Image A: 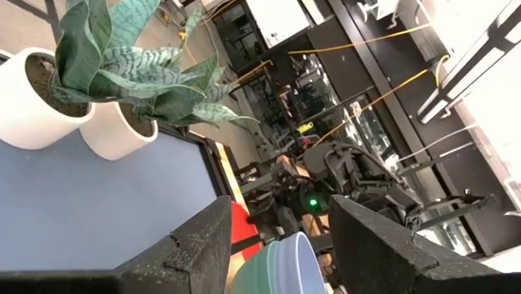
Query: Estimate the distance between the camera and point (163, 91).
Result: The depth of point (163, 91) is 35.8 centimetres.
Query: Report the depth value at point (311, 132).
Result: From where the picture was taken, point (311, 132) is about 413.6 centimetres away.
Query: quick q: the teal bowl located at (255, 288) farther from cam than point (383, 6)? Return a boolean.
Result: false
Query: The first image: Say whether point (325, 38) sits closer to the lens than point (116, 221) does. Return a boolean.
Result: false
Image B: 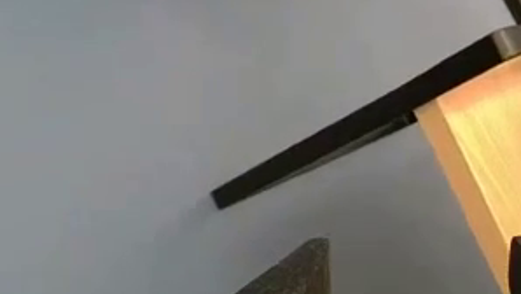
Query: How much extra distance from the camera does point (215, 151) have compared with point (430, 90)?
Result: The additional distance from the camera to point (215, 151), beyond point (430, 90), is 13.7 centimetres.
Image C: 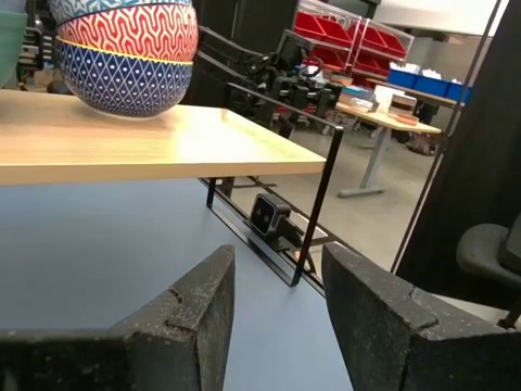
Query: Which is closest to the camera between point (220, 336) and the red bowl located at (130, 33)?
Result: Comparing how far point (220, 336) and the red bowl located at (130, 33) are from the camera, the nearer is point (220, 336).
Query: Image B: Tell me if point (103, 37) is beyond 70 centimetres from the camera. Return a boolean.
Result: false
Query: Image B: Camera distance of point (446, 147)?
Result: The camera depth at point (446, 147) is 21.7 centimetres.
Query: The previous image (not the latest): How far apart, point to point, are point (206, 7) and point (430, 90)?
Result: A straight line from point (206, 7) to point (430, 90) would be 20.9 centimetres long.
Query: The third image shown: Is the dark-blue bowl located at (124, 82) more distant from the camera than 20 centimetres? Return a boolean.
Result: true
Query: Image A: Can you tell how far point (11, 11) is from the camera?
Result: The range from the camera to point (11, 11) is 145.9 centimetres.
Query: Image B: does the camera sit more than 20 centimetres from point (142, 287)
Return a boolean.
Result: true
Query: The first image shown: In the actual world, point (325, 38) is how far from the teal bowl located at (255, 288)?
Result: Point (325, 38) and the teal bowl located at (255, 288) are 452.8 centimetres apart.
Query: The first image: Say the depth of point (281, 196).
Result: The estimated depth of point (281, 196) from the camera is 59.7 centimetres.
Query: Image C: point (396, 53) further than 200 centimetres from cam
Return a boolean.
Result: true
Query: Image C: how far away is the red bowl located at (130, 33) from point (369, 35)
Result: The segment joining point (369, 35) and the red bowl located at (130, 33) has a length of 505.2 centimetres.
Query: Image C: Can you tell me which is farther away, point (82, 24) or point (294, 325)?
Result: Of the pair point (82, 24) and point (294, 325), the one farther out is point (294, 325).
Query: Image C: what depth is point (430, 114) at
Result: The z-distance from the camera to point (430, 114) is 423.7 centimetres.
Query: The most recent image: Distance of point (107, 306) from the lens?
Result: Point (107, 306) has a depth from the camera of 31.0 centimetres.
